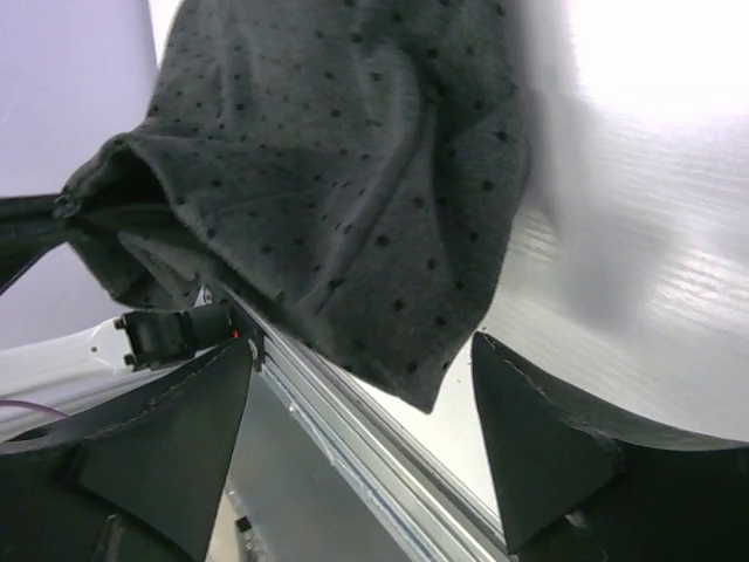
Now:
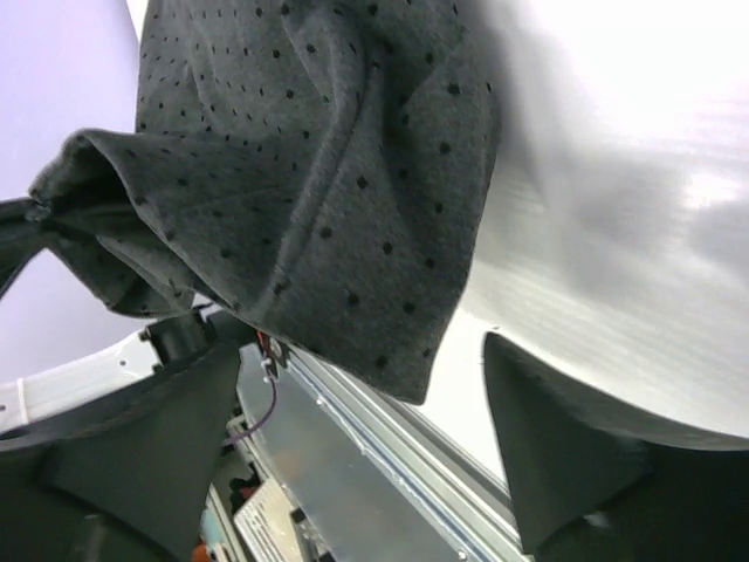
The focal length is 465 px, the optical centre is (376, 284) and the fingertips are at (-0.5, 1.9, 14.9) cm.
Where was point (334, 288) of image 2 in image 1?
[385, 291]
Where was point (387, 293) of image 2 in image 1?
[424, 304]
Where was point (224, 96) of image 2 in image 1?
[258, 101]
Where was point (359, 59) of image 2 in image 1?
[419, 94]
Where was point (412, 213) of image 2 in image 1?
[447, 238]
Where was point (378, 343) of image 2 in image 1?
[413, 349]
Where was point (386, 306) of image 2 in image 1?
[423, 316]
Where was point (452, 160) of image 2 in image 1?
[492, 197]
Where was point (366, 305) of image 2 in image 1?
[408, 312]
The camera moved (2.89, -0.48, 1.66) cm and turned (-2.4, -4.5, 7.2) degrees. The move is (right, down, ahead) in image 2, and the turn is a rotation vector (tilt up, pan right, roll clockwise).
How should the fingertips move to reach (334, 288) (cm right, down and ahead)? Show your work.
Same point in image 1: (385, 291)
Lens distortion: small
Corrected for the turn = (385, 291) rotated by (2.4, 4.5, -7.2) degrees = (421, 268)
Shift in x = 421 − 334 = 87 px
Pixels from centre = 421 − 376 = 45 px
Depth = (focal length × move right − pixels from centre × move ahead) ÷ shift = (465 × 2.89 − 45 × 1.66) ÷ 87 = (1343.85 − 74.7) ÷ 87 = 1269.15 ÷ 87 = 14.6 cm
Right of the camera = (x − centre x) × depth ÷ focal length = (334 − 376) × 14.6 ÷ 465 = -1.3 cm
Down from the camera = (y − centre y) × depth ÷ focal length = (288 − 284) × 14.6 ÷ 465 = 0.1 cm
From the fingertips = (right, down, depth) − fingertips = (-1.3, 0.1, 14.6) − (-0.5, 1.9, 14.9) = (-0.8, -1.8, -0.3) cm
Would the fingertips close on that exact spot? maybe
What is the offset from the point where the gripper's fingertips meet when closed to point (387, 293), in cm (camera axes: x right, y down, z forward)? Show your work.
Same point in image 1: (424, 304)
Lens distortion: small
Corrected for the turn = (424, 304) rotated by (2.4, 4.5, -7.2) degrees = (462, 276)
Shift in x = 462 − 387 = 75 px
Pixels from centre = 462 − 376 = 86 px
Depth = (focal length × move right − pixels from centre × move ahead) ÷ shift = (465 × 2.89 − 86 × 1.66) ÷ 75 = (1343.85 − 142.76) ÷ 75 = 1201.09 ÷ 75 = 16.0 cm
Right of the camera = (x − centre x) × depth ÷ focal length = (387 − 376) × 16.0 ÷ 465 = 0.4 cm
Down from the camera = (y − centre y) × depth ÷ focal length = (293 − 284) × 16.0 ÷ 465 = 0.3 cm
From the fingertips = (right, down, depth) − fingertips = (0.4, 0.3, 16.0) − (-0.5, 1.9, 14.9) = (0.9, -1.6, 1.1) cm
Would the fingertips close on that exact spot? no
